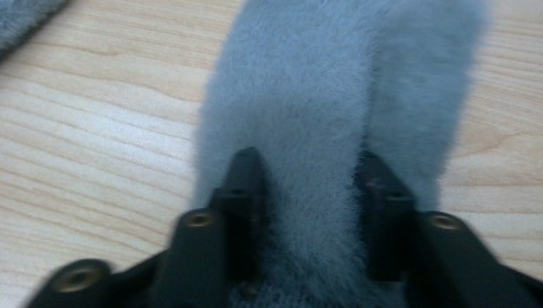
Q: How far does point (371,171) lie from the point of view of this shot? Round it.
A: 9 centimetres.
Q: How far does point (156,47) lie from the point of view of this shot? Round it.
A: 15 centimetres.
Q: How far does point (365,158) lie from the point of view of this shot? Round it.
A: 9 centimetres.
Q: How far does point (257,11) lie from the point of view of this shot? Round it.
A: 16 centimetres.
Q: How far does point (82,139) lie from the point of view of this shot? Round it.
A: 13 centimetres.
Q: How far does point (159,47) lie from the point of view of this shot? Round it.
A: 15 centimetres.
